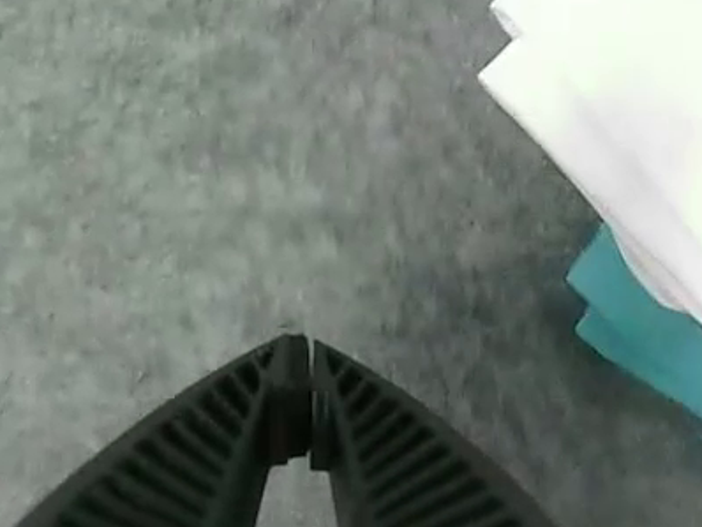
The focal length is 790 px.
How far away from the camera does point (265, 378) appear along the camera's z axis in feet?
0.390

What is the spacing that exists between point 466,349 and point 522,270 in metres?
0.027

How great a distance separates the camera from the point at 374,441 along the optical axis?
0.348ft

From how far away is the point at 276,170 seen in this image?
224 millimetres

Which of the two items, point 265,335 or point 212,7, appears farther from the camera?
point 212,7

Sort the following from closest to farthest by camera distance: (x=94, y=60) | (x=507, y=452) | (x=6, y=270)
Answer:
(x=507, y=452), (x=6, y=270), (x=94, y=60)

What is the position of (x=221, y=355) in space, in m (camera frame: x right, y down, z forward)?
(-0.033, 0.024, 0.206)

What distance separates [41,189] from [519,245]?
0.439 ft

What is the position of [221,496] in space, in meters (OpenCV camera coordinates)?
(-0.015, 0.028, 0.096)

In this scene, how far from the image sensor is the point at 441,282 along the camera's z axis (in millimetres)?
211

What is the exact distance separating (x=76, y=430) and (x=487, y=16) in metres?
0.165

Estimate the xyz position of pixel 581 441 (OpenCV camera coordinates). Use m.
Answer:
(0.056, 0.043, 0.195)

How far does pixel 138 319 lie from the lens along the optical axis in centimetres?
21.0

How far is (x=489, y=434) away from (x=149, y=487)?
0.117 metres

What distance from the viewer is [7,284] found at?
0.705ft

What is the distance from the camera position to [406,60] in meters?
0.235

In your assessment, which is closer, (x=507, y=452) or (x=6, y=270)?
(x=507, y=452)

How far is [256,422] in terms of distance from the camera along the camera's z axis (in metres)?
0.110

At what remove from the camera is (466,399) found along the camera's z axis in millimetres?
200

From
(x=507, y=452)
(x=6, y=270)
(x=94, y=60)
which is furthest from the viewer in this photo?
(x=94, y=60)

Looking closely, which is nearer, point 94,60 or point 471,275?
point 471,275

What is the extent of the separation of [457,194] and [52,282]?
11.2 cm
